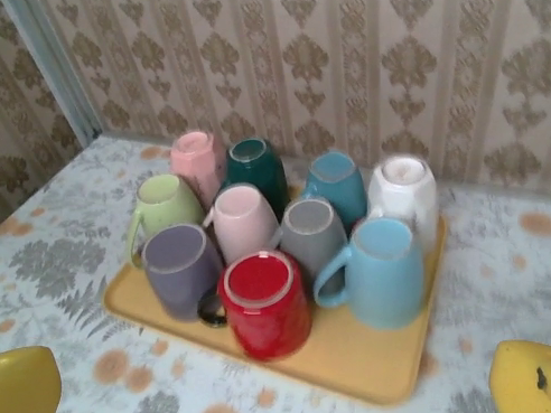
**If you cut the picture in two and binned the half without the white mug at pixel (403, 193), which half, left or right, did you bin?**
left

**Dragging the mouse pointer from the red mug at pixel (267, 304) to the white mug at pixel (403, 193) in this image, which way would it move, left or right?**
right

**After img = np.fliplr(img), which side of the purple mug at pixel (179, 266) is the red mug at pixel (267, 304) on, left or right?**
left

**If we cropped this photo down to only its right half, would the purple mug at pixel (179, 266) still be in it?**
no

